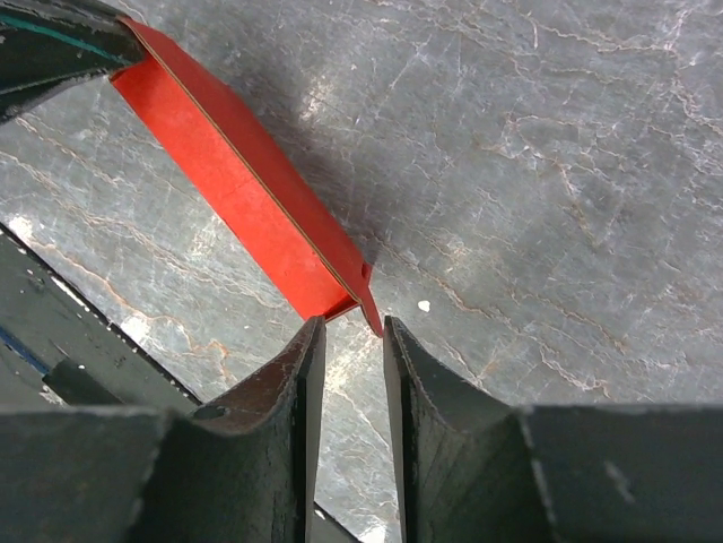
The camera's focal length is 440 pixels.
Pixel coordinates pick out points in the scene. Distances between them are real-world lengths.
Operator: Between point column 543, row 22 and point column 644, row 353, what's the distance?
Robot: ~18.5 cm
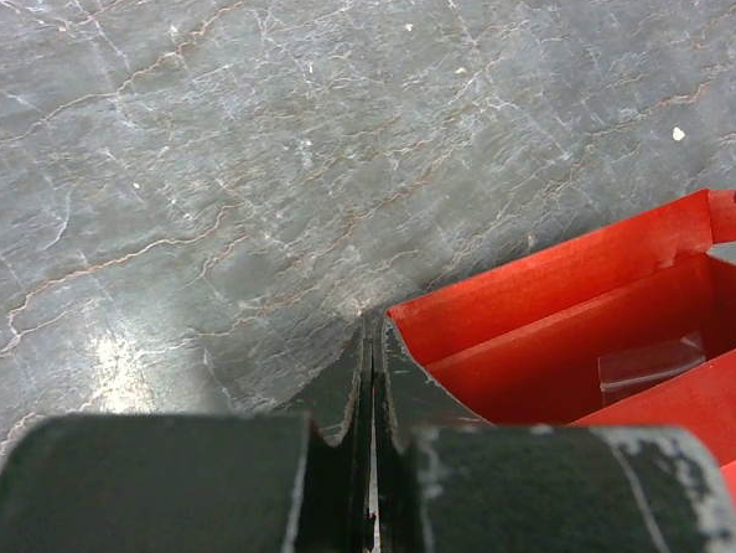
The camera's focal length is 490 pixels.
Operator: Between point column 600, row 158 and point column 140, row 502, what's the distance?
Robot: ~22.0 cm
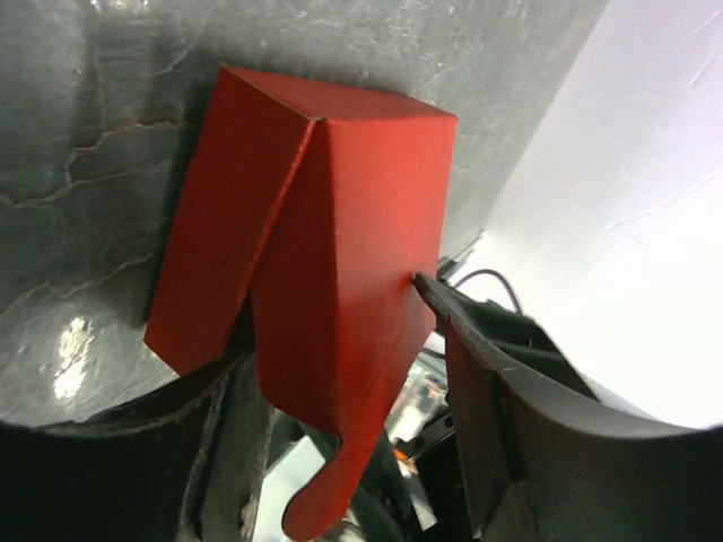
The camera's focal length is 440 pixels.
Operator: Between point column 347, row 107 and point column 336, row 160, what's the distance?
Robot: ~2.3 cm
